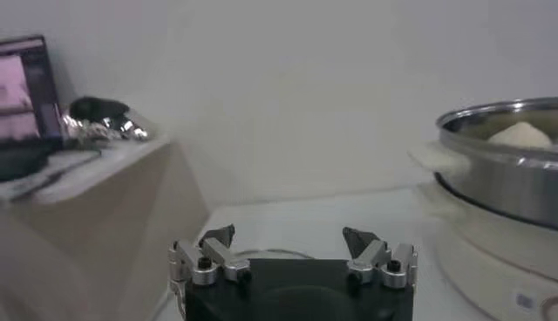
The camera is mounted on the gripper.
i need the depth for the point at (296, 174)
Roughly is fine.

I'd estimate 71 centimeters.

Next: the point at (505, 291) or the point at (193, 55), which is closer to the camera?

The point at (505, 291) sits closer.

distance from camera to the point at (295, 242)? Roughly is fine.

I'd estimate 54 centimeters.

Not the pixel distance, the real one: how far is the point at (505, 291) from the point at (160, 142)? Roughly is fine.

64 centimeters or so.

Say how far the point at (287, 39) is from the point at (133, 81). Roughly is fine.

approx 37 centimeters

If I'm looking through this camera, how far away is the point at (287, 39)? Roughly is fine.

Somewhere near 61 centimeters.

